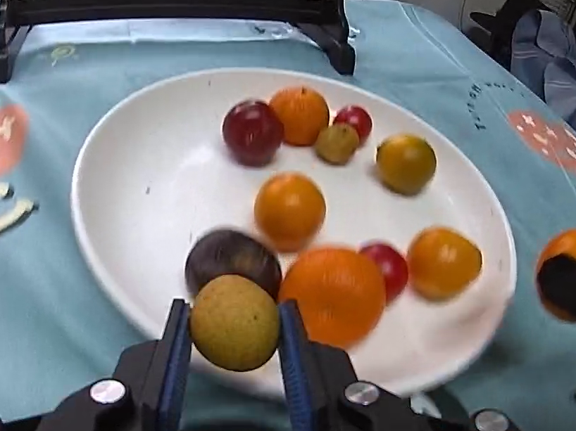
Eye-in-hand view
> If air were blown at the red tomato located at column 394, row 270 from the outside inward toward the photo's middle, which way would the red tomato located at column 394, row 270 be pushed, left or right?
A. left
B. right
A.
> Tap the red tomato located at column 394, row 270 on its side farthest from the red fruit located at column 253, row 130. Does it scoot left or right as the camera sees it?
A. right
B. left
B.
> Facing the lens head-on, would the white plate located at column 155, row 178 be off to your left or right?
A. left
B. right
B.
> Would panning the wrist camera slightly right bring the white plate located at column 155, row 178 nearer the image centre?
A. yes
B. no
B.
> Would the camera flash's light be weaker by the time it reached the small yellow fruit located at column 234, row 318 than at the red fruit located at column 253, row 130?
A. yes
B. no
B.
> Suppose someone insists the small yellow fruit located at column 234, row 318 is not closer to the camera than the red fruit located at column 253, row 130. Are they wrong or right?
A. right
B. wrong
B.
